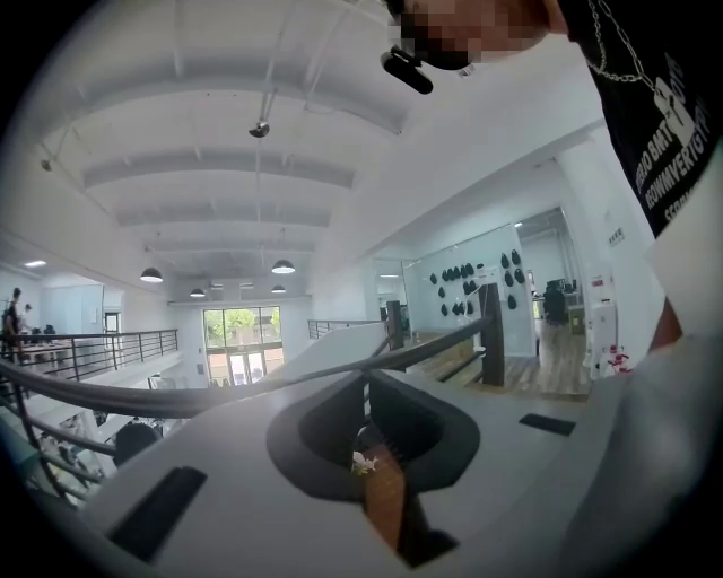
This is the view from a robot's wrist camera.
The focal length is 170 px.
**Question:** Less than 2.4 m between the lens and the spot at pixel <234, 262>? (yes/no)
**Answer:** no

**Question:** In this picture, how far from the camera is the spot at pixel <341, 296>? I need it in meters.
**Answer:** about 4.291 m

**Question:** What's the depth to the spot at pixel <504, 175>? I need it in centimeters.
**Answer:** about 107.6 cm

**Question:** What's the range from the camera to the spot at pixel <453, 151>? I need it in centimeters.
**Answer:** about 130.5 cm

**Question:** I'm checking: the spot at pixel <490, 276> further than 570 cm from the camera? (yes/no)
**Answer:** no

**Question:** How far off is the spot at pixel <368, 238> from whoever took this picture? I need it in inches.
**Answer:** about 108.3 in

